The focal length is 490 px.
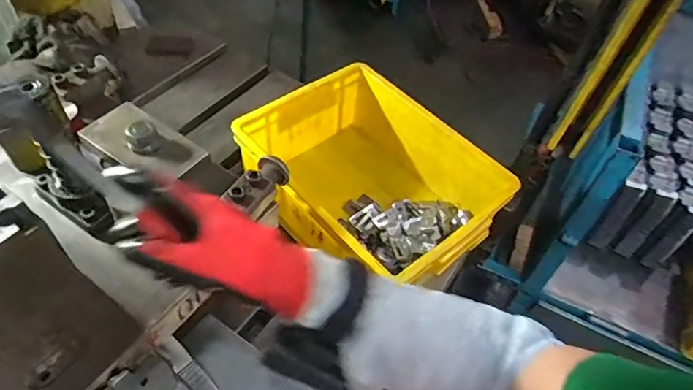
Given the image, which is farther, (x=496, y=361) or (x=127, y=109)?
(x=127, y=109)

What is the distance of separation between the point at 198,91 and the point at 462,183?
1.750ft

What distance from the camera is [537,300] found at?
3.457 ft

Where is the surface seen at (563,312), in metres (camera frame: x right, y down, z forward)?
(0.467, 0.253, 1.043)

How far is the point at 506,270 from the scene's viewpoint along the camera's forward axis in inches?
42.27

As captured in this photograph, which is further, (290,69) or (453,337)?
(290,69)

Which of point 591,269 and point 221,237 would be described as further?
point 591,269

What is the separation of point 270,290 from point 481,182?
1.515ft

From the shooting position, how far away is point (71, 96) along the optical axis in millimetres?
655

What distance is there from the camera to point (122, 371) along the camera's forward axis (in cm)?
47.9

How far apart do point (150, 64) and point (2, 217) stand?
0.625 metres

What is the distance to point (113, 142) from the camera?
611 millimetres

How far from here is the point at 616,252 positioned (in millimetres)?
1121

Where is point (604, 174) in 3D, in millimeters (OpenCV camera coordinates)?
(425, -34, 801)

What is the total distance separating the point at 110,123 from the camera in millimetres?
633

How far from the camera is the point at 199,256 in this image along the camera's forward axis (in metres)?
0.335

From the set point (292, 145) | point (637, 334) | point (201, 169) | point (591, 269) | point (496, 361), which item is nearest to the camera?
point (496, 361)

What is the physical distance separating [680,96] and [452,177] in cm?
97.4

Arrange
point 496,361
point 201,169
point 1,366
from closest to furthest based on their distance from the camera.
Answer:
point 496,361 → point 1,366 → point 201,169

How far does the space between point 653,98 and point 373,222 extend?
1.009 meters

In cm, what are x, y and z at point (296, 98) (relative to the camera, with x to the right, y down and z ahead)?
(-7.7, -14.8, 74.5)

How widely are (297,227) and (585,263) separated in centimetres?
74.9

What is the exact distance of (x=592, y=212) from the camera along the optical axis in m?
0.851
